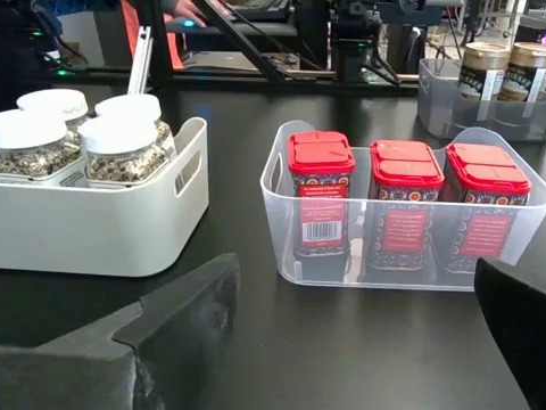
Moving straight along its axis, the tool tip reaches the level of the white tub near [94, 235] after 12.1 centimetres.
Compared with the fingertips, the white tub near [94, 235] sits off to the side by 16.1 centimetres to the left.
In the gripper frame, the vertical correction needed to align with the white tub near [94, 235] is 4.6 centimetres down.
